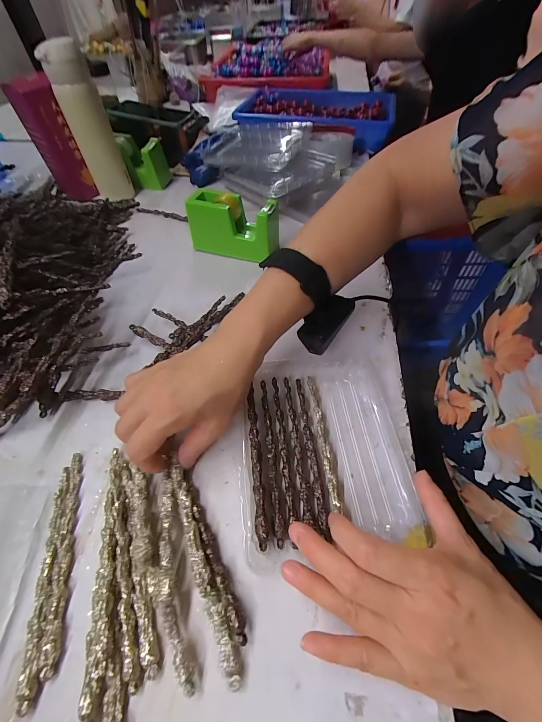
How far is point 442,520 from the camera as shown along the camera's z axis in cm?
22.4

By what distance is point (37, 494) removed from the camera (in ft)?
0.897

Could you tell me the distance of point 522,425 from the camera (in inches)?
8.02

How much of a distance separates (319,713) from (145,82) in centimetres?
108.5

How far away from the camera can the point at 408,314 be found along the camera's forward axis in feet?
4.351

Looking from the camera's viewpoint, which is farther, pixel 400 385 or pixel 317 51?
pixel 317 51

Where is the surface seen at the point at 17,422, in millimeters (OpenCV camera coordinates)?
(-265, 65, 318)

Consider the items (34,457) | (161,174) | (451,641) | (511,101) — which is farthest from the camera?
(161,174)

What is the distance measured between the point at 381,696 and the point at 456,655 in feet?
0.197

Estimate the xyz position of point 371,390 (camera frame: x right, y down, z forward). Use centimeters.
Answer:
(10.8, 3.1, 32.7)

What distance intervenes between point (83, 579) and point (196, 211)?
434 mm

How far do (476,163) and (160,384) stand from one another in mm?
300

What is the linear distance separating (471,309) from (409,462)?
1223 millimetres

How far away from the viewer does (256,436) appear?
27.7cm

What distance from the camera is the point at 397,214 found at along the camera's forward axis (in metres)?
0.290

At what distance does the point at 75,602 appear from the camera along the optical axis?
0.746ft

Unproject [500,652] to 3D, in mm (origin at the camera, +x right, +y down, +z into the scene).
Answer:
(133, 170, 177)

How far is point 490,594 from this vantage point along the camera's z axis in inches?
7.48

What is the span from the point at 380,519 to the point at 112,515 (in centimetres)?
22.2

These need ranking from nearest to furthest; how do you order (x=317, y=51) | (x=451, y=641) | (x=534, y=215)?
(x=451, y=641), (x=534, y=215), (x=317, y=51)

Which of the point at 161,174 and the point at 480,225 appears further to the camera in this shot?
the point at 161,174

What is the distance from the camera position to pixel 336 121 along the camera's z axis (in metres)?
0.651

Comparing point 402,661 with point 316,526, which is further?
point 316,526
